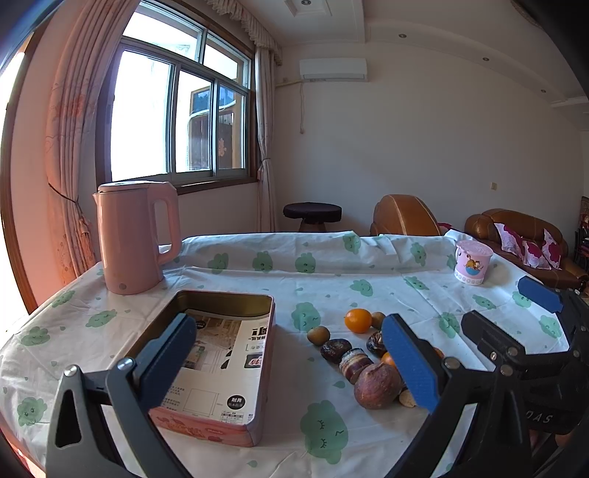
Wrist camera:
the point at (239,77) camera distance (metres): 1.94
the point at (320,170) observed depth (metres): 2.47
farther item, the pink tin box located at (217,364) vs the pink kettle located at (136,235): pink kettle
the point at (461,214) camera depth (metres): 2.11
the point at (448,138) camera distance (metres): 1.88
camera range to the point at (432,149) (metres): 2.00
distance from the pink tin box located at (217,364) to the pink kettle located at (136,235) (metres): 0.29
